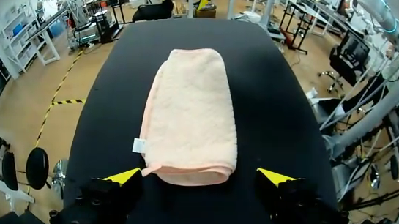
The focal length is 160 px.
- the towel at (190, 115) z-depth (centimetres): 31.6
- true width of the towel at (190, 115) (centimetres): 19.6
